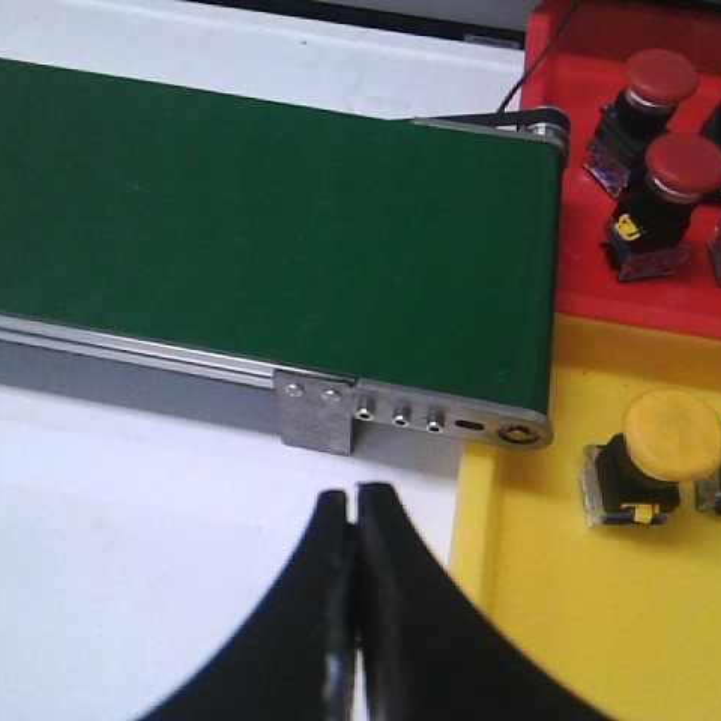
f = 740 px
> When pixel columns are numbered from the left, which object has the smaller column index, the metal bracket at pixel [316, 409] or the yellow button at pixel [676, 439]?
the metal bracket
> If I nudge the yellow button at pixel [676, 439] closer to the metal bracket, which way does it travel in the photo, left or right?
left
